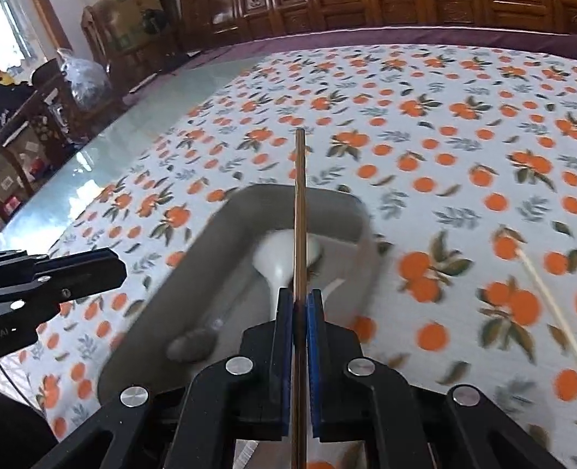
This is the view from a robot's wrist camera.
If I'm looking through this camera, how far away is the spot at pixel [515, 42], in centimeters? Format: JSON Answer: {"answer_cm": 71.1}
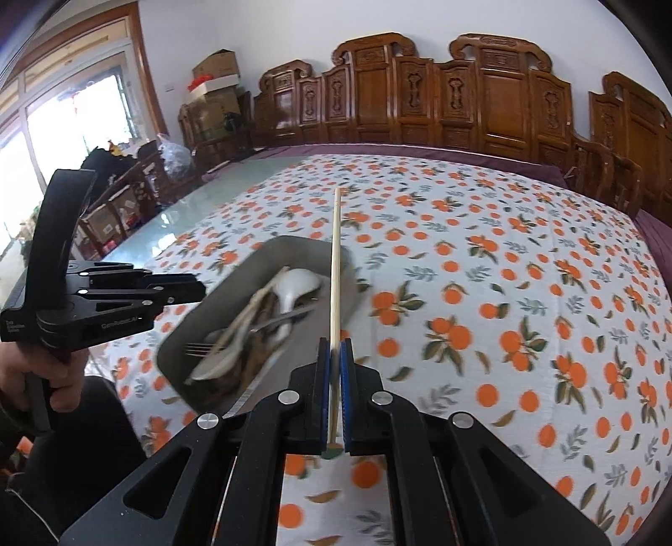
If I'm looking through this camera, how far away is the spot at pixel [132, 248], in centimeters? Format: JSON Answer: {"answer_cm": 57.0}
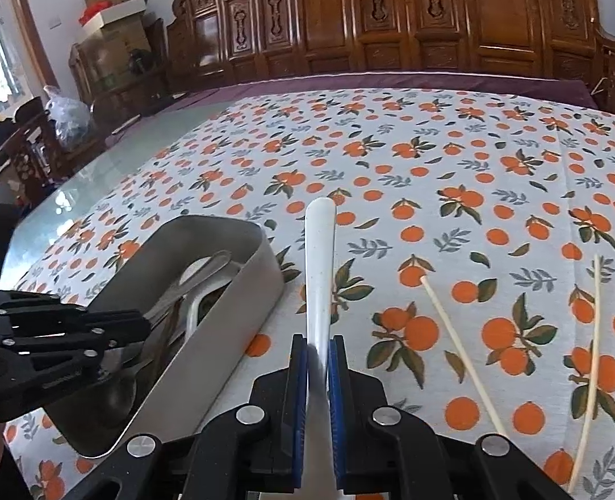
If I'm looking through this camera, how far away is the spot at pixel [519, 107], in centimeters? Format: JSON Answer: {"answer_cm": 46.3}
